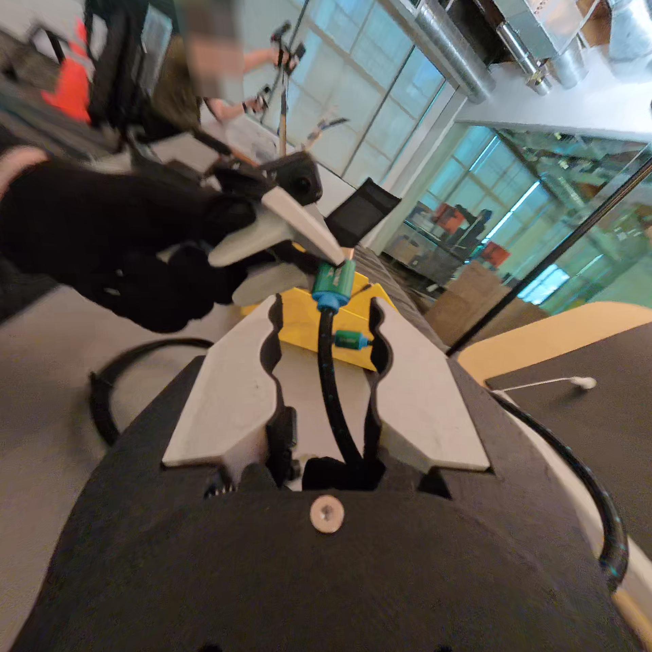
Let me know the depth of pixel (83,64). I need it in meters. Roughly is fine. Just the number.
2.51
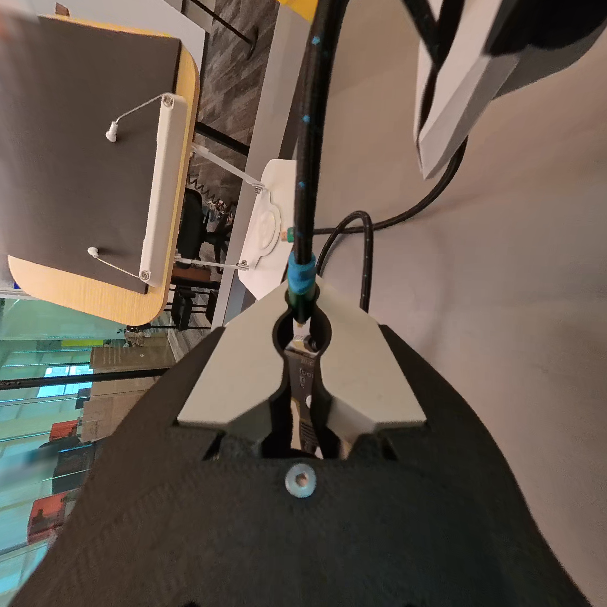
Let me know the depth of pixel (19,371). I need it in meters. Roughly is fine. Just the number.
3.84
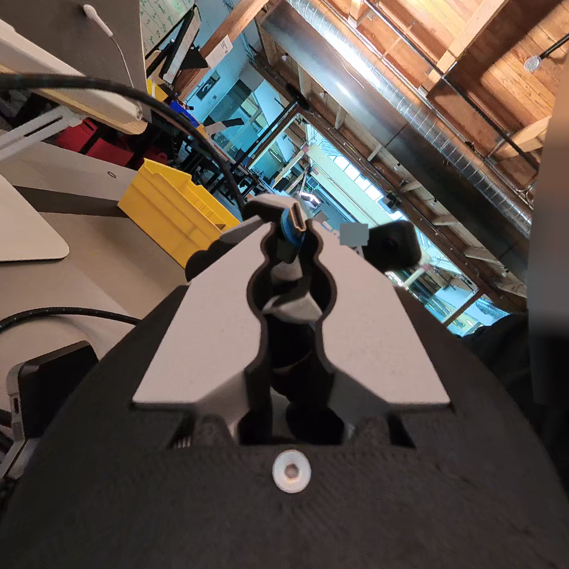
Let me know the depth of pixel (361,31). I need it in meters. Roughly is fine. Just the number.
3.67
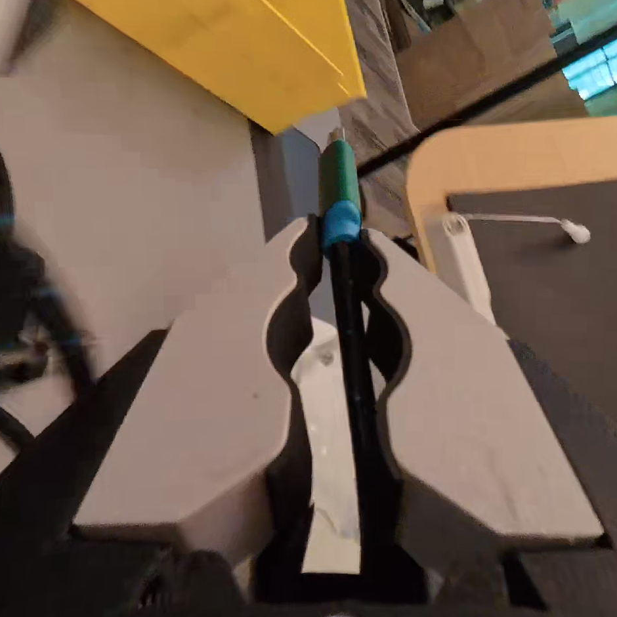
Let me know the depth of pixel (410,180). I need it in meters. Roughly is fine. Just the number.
0.32
